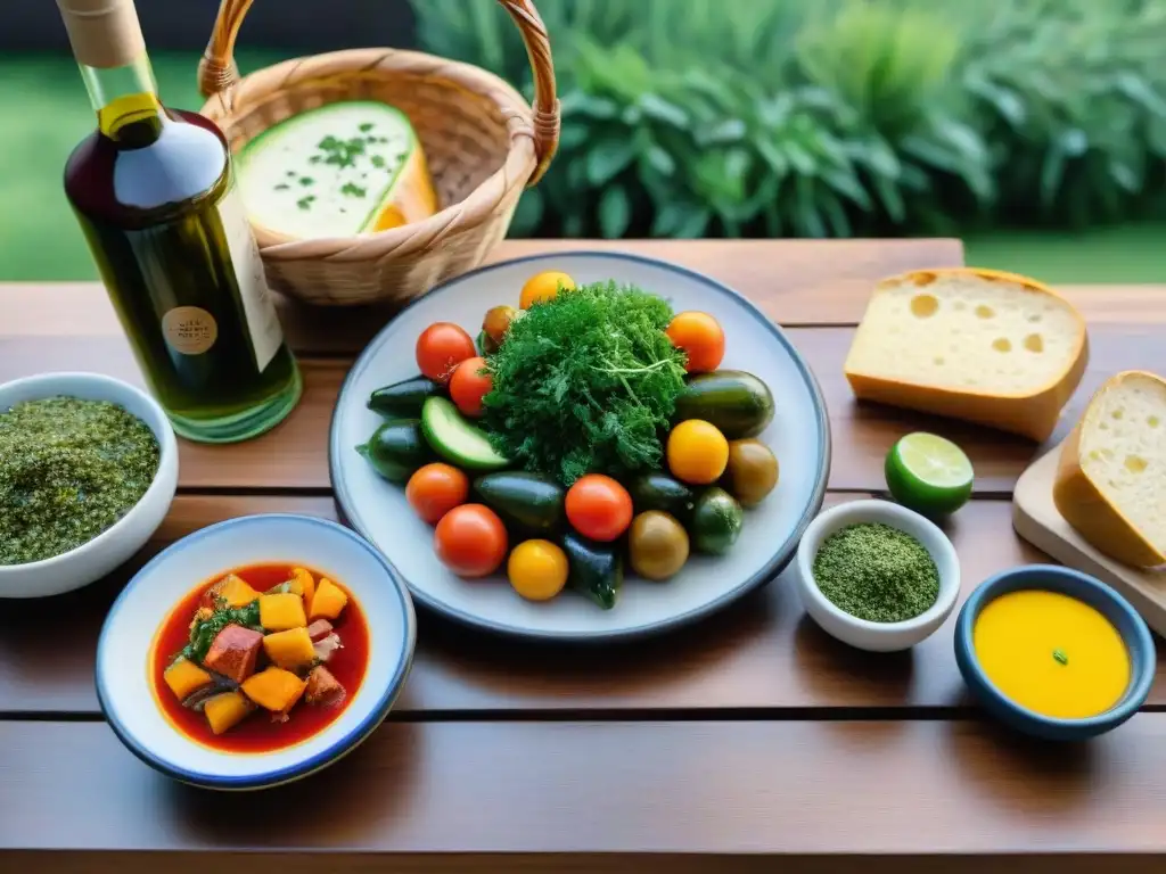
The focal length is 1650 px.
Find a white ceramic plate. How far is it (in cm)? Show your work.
Position in the image: (637, 594)
Edge pixels: (329, 458), (829, 454)
Size in pixels = √((829 - 329)² + (458 - 454)²) = 500 px
Actual size ≈ 28.9 cm
Distance = focal length · actual size / size in pixels = 1650 · 28.9 / 500 = 95.4 cm
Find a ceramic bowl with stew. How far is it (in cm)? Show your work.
Position in the image: (255, 652)
Edge pixels: (101, 709), (407, 592)
Size in pixels = √((407 - 101)² + (709 - 592)²) = 328 px
Actual size ≈ 17.0 cm
Distance = focal length · actual size / size in pixels = 1650 · 17.0 / 328 = 85.5 cm
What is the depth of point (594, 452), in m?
0.926
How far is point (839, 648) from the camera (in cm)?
91.0
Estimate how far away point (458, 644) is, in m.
0.914
